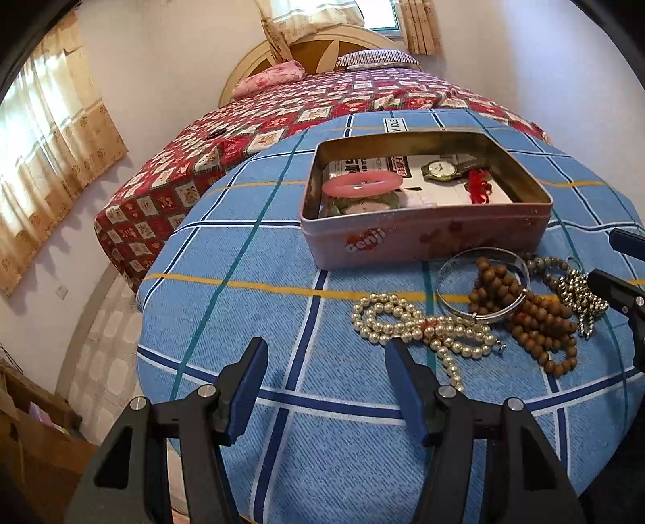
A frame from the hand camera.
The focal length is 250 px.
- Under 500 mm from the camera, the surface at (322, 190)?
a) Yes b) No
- a
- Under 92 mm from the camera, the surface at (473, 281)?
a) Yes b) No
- b
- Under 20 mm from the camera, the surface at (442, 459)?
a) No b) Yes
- a
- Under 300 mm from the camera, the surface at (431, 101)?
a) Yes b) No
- b
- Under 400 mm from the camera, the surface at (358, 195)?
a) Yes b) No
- a
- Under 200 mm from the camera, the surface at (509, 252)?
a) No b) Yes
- b
